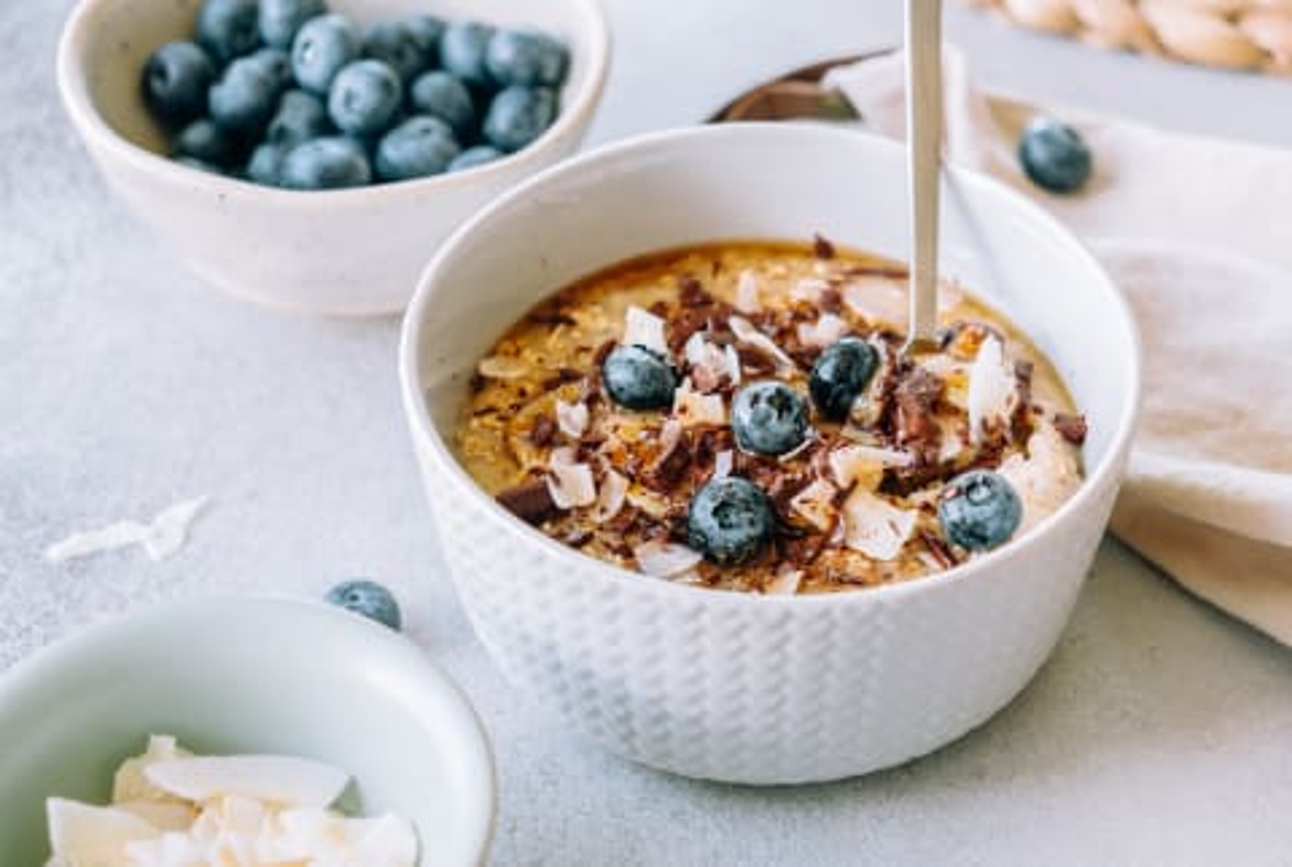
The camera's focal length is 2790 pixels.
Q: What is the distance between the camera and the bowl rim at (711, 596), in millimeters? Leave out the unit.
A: 465
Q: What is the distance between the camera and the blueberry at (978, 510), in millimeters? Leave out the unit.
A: 490
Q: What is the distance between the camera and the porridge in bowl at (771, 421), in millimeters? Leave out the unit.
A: 509
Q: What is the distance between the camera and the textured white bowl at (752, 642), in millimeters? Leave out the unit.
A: 470
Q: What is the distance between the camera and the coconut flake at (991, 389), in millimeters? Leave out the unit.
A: 518
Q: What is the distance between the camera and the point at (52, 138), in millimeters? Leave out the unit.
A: 685
